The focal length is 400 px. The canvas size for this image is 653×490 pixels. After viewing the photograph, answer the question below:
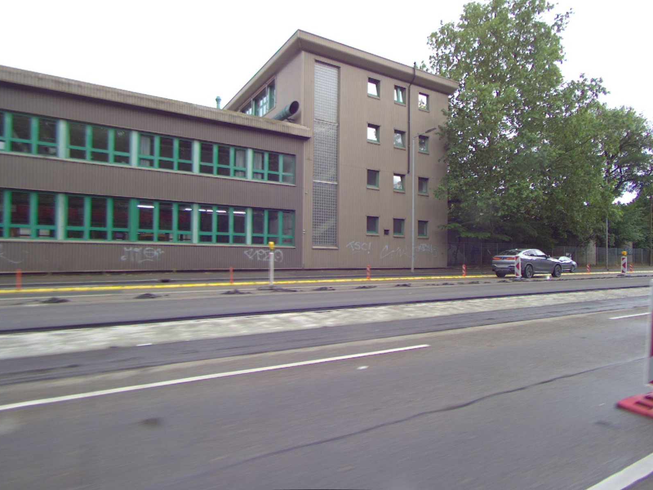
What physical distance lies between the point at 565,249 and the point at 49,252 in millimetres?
51246

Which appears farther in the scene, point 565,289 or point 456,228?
point 456,228

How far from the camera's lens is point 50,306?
888cm

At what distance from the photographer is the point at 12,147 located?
2572 cm

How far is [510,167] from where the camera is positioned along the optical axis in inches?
1343

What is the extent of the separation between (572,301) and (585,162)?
31350 millimetres

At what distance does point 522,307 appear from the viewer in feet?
36.7

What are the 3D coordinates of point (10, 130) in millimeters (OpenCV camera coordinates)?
(-16783, -5870, 21295)

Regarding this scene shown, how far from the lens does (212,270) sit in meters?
25.1

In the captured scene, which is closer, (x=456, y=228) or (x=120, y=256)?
(x=120, y=256)

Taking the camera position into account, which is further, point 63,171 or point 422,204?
point 422,204

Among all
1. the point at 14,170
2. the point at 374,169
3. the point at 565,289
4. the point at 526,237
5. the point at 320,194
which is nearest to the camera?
the point at 565,289

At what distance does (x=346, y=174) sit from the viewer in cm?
3164

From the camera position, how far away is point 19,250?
2088 centimetres

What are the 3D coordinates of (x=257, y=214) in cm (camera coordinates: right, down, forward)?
(-578, -242, 3360)

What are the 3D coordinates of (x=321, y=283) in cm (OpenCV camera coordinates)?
(-21, 147, 1600)

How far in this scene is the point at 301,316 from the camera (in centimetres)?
904

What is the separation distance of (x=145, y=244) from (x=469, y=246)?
117 feet

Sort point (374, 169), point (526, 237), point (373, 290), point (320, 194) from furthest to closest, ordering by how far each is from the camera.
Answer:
1. point (526, 237)
2. point (374, 169)
3. point (320, 194)
4. point (373, 290)

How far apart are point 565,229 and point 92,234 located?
5184 cm

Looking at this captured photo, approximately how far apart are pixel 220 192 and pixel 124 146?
766cm

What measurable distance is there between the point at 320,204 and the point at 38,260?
18.0 meters

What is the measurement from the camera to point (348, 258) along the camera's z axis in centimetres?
3170
